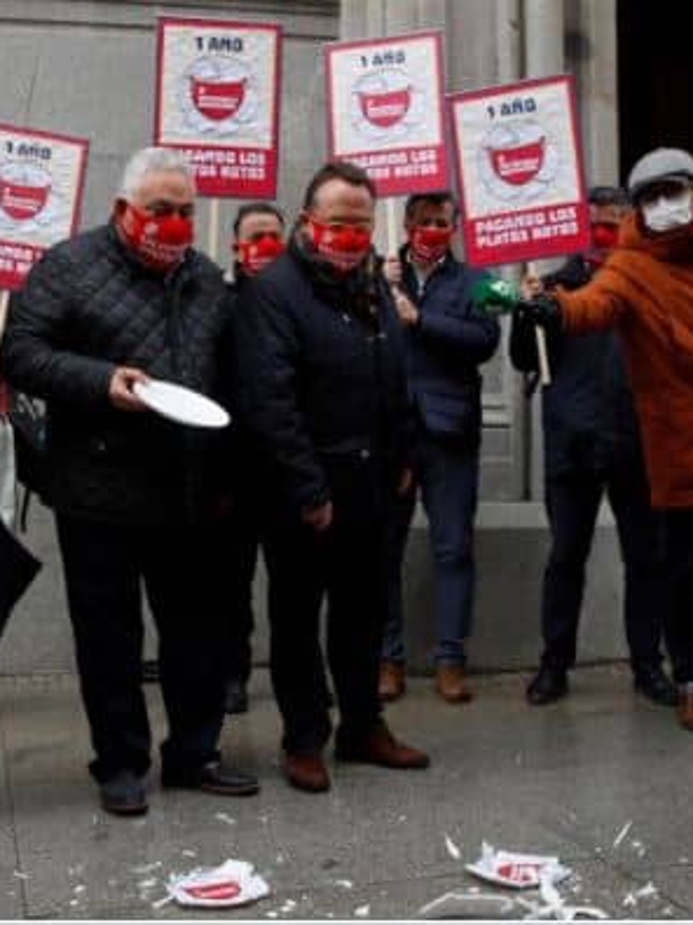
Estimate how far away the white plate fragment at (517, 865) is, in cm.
368.2
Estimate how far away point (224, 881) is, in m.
3.584
